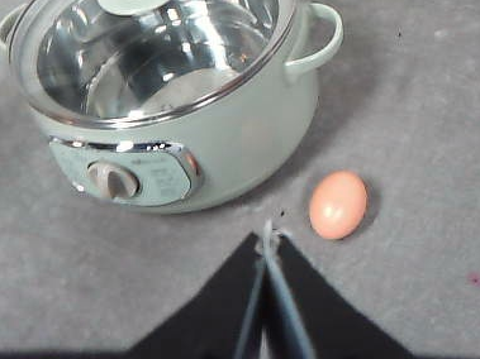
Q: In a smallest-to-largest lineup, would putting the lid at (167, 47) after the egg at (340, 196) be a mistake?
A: no
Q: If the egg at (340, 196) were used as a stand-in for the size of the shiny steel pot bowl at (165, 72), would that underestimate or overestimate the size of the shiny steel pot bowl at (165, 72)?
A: underestimate
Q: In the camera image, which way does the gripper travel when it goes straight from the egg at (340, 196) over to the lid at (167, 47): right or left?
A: left
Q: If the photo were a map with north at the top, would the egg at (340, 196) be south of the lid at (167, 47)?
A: yes
